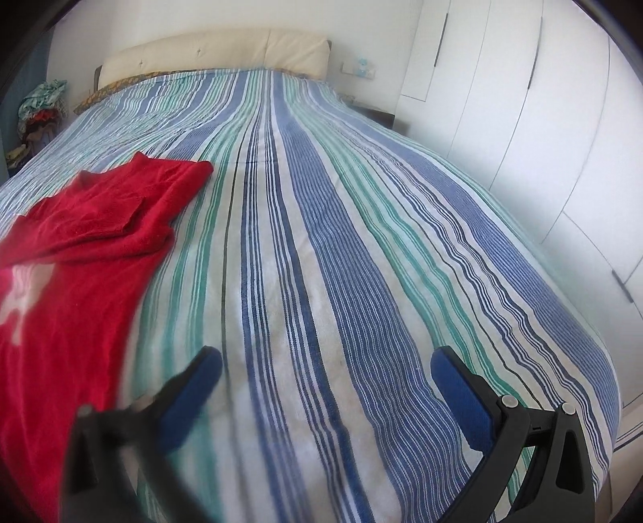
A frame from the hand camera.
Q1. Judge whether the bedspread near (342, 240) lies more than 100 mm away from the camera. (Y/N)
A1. Y.

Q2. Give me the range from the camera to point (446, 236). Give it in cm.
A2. 25.8 cm.

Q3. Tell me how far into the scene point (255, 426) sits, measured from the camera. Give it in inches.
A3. 4.4 in.

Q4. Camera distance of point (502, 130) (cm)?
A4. 81.5 cm.

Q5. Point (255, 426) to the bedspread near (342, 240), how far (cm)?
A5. 17.1 cm.

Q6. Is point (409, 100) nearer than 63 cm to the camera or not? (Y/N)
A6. N.

